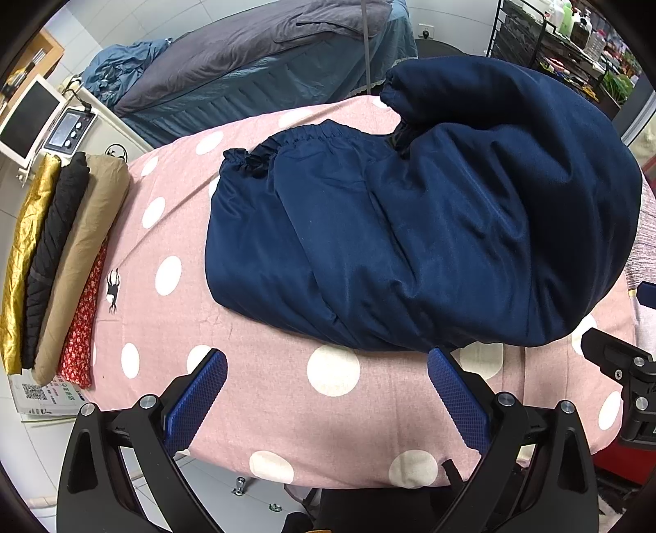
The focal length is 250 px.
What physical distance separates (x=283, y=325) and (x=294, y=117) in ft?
1.319

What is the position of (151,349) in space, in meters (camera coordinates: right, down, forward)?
(-0.319, 0.136, 0.368)

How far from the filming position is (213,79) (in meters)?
0.745

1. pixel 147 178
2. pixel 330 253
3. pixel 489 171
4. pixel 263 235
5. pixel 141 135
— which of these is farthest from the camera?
pixel 141 135

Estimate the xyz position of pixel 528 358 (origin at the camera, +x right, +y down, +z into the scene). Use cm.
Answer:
(28.4, 11.7, 25.1)

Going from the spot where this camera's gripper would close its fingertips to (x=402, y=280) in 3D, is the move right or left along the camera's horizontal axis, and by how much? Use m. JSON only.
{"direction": "right", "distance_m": 0.057}

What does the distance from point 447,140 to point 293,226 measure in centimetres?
17.3

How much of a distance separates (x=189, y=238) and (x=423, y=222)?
39.4 centimetres

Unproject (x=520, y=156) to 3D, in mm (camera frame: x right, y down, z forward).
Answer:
(145, -88, 128)

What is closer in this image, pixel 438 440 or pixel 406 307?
pixel 406 307

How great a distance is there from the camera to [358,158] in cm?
28.3

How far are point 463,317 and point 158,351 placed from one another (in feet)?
1.507

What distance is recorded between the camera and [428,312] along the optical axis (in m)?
0.175

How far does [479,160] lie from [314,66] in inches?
33.45

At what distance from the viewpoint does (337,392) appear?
1.002 ft

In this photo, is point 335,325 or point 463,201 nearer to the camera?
point 463,201

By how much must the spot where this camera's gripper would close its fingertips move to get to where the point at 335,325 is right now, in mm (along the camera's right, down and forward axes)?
(11, 16, 120)

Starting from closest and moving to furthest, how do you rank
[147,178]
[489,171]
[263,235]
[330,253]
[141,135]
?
[489,171]
[330,253]
[263,235]
[147,178]
[141,135]

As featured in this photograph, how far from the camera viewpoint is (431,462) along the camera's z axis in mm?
252

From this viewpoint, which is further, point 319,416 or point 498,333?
point 319,416

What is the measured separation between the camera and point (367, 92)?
2.638 ft

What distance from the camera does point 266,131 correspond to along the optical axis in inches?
17.28

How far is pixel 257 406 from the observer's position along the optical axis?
317mm

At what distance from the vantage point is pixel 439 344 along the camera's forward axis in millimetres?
198

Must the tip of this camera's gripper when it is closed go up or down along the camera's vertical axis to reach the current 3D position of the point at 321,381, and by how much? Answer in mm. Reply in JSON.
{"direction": "down", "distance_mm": 106}

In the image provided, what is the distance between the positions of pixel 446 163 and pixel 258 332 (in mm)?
313

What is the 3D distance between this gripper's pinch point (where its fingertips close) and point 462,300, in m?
0.105
